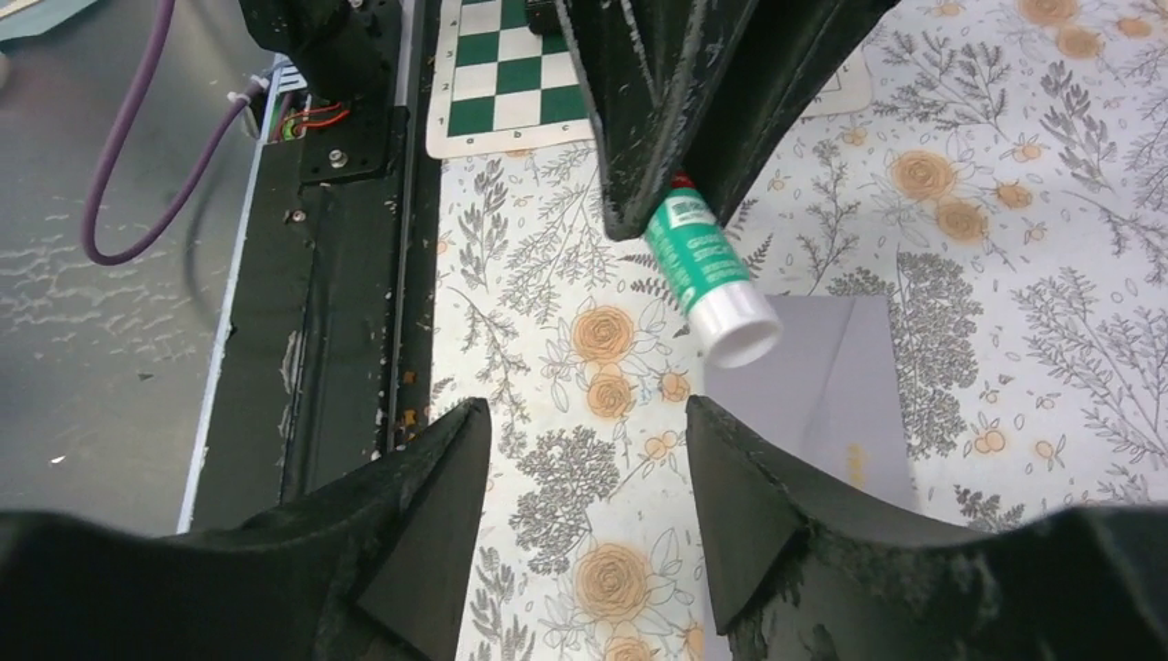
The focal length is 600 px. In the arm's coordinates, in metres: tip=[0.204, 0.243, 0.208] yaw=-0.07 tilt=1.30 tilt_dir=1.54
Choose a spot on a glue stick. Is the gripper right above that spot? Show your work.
Glue stick: at (736, 324)
Where the gripper would land: (645, 518)
Gap right in the image ≈ 0.037 m
Gap up in the image ≈ 0.014 m
Image right, in the arm's axes = (cos(yaw), sin(yaw)) = (cos(-0.07), sin(-0.07)) = (0.998, -0.070)
Image up, in the arm's axes = (-sin(yaw), cos(yaw)) = (0.070, 0.998)
Move = gap right * image right + gap up * image up = 0.037 * (0.998, -0.070) + 0.014 * (0.070, 0.998) = (0.038, 0.011) m
Target = tip + move = (0.204, 0.243) + (0.038, 0.011) = (0.242, 0.254) m
Distance to move = sqrt(0.038^2 + 0.011^2) = 0.040 m
Lined up (within 0.02 m)? 0.040 >= 0.02, so no
